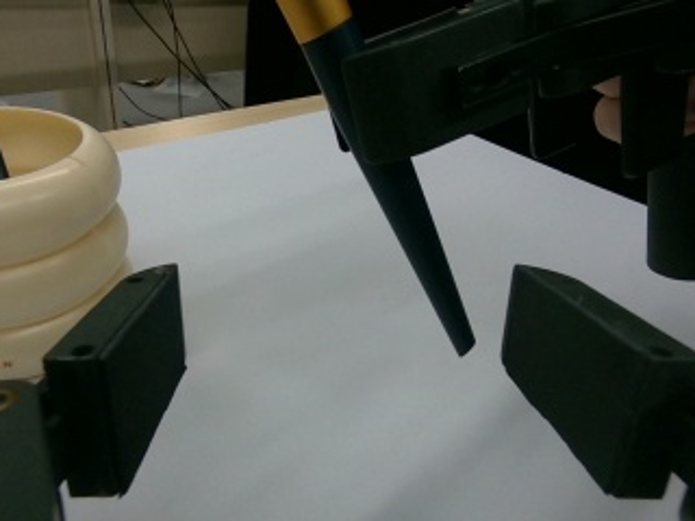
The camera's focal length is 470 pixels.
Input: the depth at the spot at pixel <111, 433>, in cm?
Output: 6.9 centimeters.
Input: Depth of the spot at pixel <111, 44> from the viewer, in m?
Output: 1.432 meters.
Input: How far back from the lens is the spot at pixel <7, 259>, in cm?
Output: 16.5 centimeters.
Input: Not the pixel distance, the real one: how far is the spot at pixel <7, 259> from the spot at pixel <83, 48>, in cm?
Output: 156.3 centimeters.
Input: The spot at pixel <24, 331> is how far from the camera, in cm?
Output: 18.7 centimeters.
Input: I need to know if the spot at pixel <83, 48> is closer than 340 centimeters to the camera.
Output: Yes.
